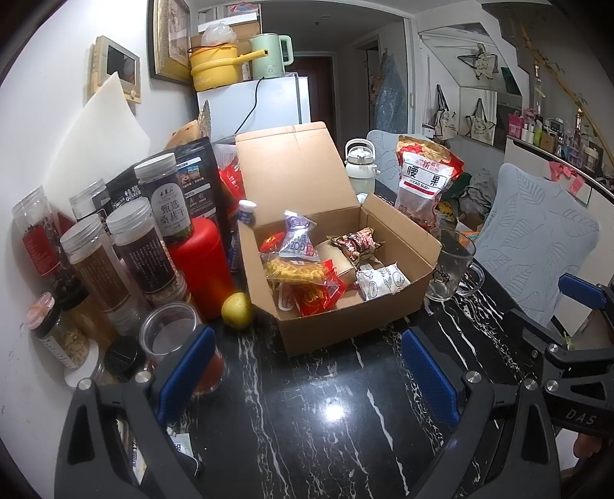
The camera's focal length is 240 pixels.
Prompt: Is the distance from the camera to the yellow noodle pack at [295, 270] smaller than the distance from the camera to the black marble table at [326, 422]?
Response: No.

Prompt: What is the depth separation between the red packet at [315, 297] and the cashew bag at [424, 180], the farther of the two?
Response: 8.4 cm.

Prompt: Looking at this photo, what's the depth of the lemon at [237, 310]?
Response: 33.6 cm.

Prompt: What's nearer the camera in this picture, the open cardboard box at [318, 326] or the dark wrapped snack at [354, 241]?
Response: The open cardboard box.

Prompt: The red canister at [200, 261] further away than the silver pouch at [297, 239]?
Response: No.

